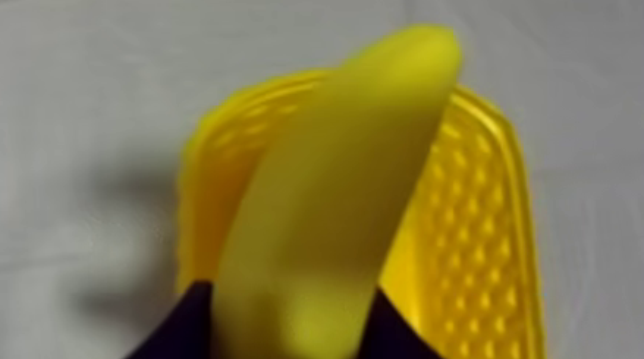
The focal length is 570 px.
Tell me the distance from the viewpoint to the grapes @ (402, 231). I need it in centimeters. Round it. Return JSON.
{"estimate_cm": null}

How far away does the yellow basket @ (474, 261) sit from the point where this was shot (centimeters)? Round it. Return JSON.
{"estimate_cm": 33}

